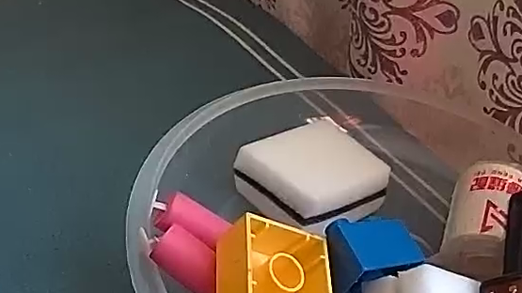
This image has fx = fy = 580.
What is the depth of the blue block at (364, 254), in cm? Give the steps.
Actual size ≈ 2.3 cm
Edge pixels: (340, 219), (379, 275)
Size in pixels = √((379 − 340)² + (275 − 219)²) = 68 px
Depth = focal length × actual size ÷ size in pixels = 580 × 2.3 ÷ 68 = 19.6 cm
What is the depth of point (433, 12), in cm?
31.8
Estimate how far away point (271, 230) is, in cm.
18.1
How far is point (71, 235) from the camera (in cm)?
26.7
